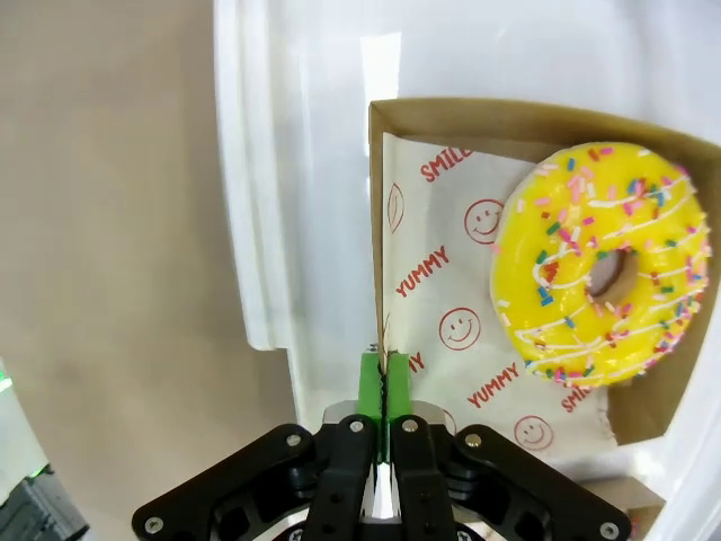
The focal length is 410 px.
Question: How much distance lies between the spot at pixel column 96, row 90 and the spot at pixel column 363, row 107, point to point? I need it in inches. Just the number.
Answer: 5.5

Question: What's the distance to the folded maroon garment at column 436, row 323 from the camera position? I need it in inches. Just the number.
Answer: Can't see any folded maroon garment

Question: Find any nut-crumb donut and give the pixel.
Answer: Not in this picture

